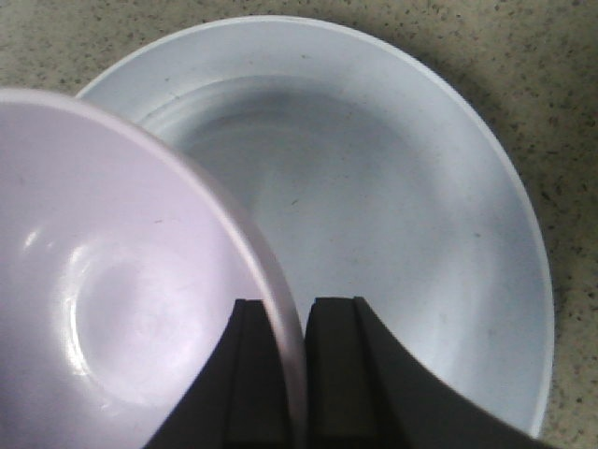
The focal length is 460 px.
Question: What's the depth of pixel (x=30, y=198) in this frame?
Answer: Depth: 5.4 in.

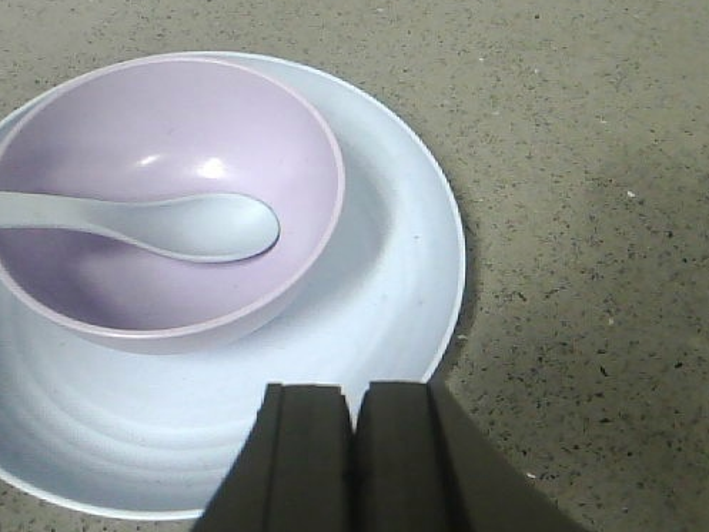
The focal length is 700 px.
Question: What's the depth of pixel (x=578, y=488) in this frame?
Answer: Depth: 10.7 in.

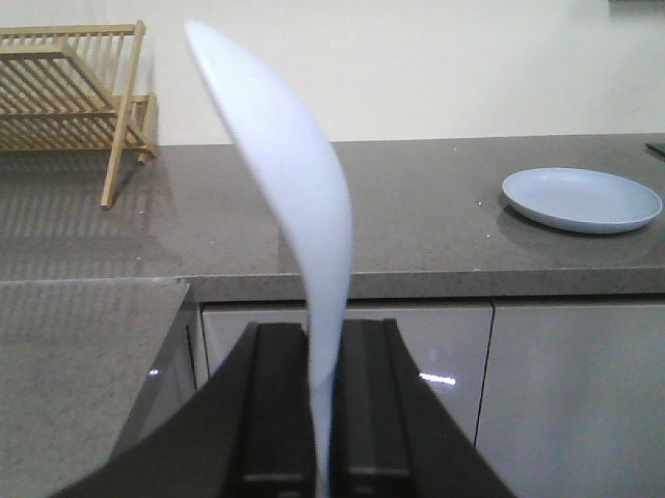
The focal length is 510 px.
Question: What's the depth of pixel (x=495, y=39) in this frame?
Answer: Depth: 43.8 in.

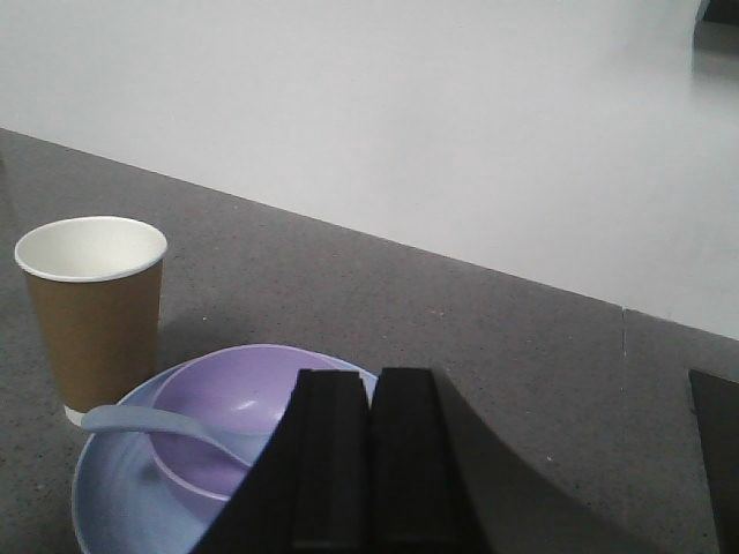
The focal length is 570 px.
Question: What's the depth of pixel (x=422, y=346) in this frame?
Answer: Depth: 21.3 in.

